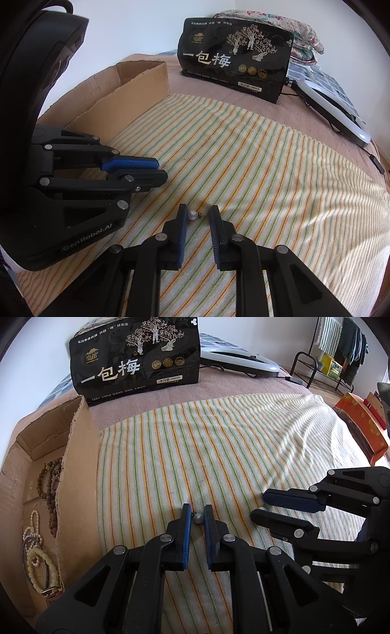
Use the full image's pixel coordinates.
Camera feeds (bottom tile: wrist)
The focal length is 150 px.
Give the depth of pixel x=134, y=369 relative to the camera.
[1] 13 centimetres [2] 8 centimetres [3] 20 centimetres [4] 5 centimetres
[3] 20 centimetres
I want to know how far the black snack bag @ x=136, y=358 is from the camera.
[1] 32 centimetres [2] 19 centimetres
[2] 19 centimetres
Does the cardboard box @ x=78, y=463 or the striped towel @ x=219, y=444 sit farther from the camera?
[1] the cardboard box [2] the striped towel
[2] the striped towel
